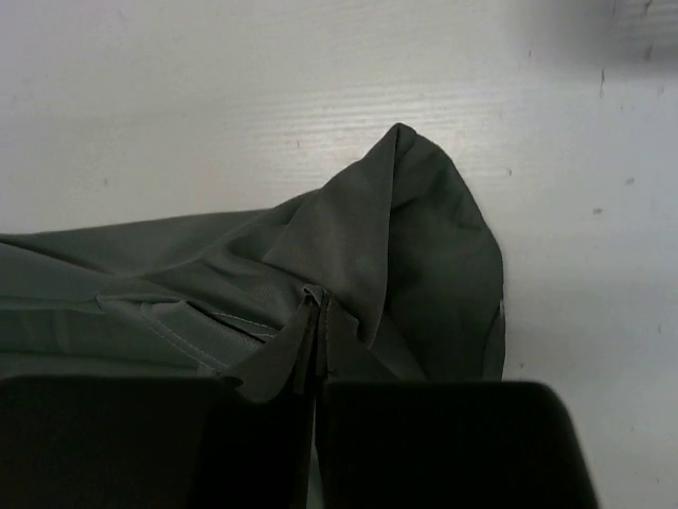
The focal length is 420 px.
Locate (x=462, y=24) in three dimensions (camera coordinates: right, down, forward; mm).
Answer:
(71, -136, 237)

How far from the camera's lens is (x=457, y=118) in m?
0.243

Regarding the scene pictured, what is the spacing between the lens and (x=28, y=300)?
30.9cm

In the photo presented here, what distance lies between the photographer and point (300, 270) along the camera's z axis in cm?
22.6

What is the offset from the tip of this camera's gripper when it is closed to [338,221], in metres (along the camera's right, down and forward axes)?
(0.006, -0.038, 0.071)

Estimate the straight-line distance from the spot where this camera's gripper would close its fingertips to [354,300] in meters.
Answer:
0.054

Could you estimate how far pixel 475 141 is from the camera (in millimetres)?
242

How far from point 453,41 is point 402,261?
13.1 cm

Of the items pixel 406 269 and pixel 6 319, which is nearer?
pixel 406 269

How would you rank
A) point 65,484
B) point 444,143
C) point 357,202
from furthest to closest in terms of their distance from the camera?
1. point 444,143
2. point 357,202
3. point 65,484

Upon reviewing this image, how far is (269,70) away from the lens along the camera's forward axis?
26.7 cm

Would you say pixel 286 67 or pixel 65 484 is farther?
pixel 286 67

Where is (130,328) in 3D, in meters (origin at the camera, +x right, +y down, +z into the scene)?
(-0.148, 0.048, 0.292)

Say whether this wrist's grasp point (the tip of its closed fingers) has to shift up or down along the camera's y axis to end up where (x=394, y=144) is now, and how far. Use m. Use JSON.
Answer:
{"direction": "up", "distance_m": 0.083}

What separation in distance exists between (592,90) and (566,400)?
0.177 meters

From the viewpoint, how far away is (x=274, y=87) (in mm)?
267

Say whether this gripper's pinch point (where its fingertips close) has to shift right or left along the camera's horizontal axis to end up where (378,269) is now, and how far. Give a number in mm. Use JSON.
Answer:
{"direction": "right", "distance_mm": 26}

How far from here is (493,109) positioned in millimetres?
237

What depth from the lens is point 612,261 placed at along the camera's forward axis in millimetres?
231

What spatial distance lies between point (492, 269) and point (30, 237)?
0.343m

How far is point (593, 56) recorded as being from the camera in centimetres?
22.3

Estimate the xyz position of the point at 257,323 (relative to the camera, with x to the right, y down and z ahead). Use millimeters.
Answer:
(-48, 37, 247)

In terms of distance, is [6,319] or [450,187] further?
[6,319]

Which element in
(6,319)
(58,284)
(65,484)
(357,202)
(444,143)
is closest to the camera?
(65,484)

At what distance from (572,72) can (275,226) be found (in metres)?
0.189

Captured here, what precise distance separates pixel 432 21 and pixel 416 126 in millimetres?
60

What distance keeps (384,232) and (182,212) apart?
15.5cm
